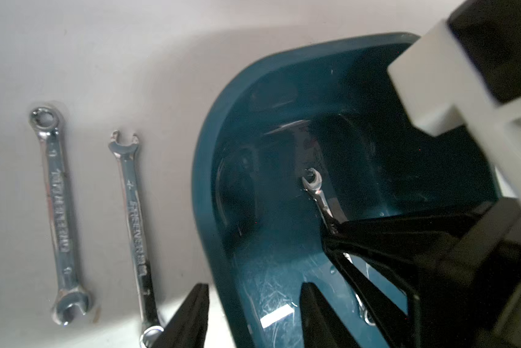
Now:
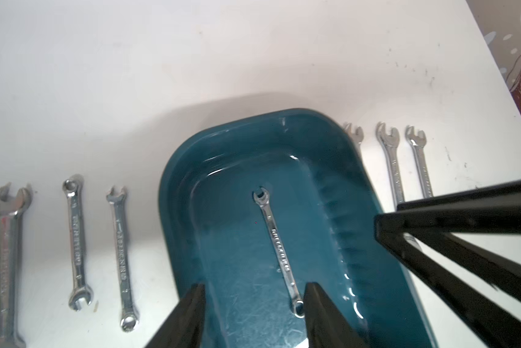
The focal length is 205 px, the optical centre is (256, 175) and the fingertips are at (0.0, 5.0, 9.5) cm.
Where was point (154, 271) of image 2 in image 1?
[184, 262]
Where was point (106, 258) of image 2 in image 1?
[111, 243]
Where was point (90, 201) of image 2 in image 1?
[80, 150]
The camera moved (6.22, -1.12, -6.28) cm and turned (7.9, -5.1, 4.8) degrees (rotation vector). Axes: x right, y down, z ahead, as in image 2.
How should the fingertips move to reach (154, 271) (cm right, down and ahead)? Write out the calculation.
Match in image 1: (184, 262)
Lens distortion: small
Without the rotation = (184, 262) rotated by (-7.9, 5.1, -4.8) degrees = (208, 300)
Disparity in x = 208 − 154 = 54 px
Pixels from centre = 208 − 256 = -48 px
Depth = (focal length × move right − pixels from centre × move ahead) ÷ disparity = (205 × 6.22 − (-48) × (-6.28)) ÷ 54 = (1275.1 − 301.44) ÷ 54 = 973.66 ÷ 54 = 18.0 cm
Right of the camera ≈ -9.0 cm
Down from the camera ≈ 8.0 cm
From the fingertips = (right, down, depth) − fingertips = (-9.0, 8.0, 18.0) − (0.0, 5.0, 9.5) = (-9.0, 3.0, 8.5) cm
Between the fingers? no
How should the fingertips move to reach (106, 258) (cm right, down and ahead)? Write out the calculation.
Match in image 1: (111, 243)
Lens distortion: small
Without the rotation = (111, 243) rotated by (-7.9, 5.1, -4.8) degrees = (136, 283)
Disparity in x = 136 − 106 = 30 px
Pixels from centre = 136 − 256 = -120 px
Depth = (focal length × move right − pixels from centre × move ahead) ÷ disparity = (205 × 6.22 − (-120) × (-6.28)) ÷ 30 = (1275.1 − 753.6) ÷ 30 = 521.5 ÷ 30 = 17.4 cm
Right of the camera ≈ -12.7 cm
Down from the camera ≈ 6.7 cm
From the fingertips = (right, down, depth) − fingertips = (-12.7, 6.7, 17.4) − (0.0, 5.0, 9.5) = (-12.7, 1.7, 7.9) cm
Between the fingers? no
